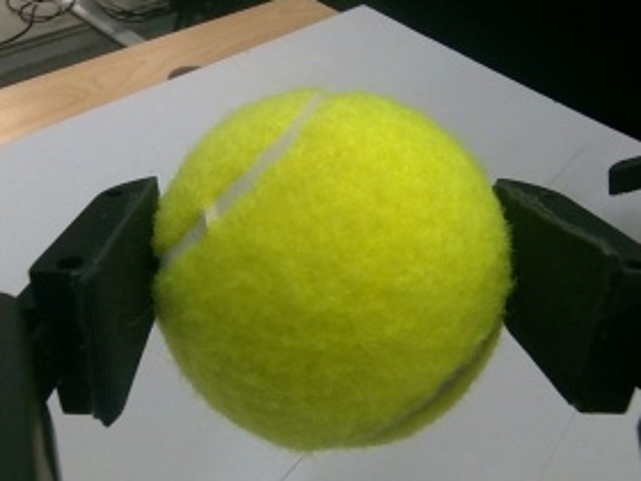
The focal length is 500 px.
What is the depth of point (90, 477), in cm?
21.7
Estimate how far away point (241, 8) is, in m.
1.723
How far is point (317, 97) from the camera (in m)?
0.089
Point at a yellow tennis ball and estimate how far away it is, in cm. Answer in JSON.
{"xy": [333, 266], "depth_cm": 7.8}
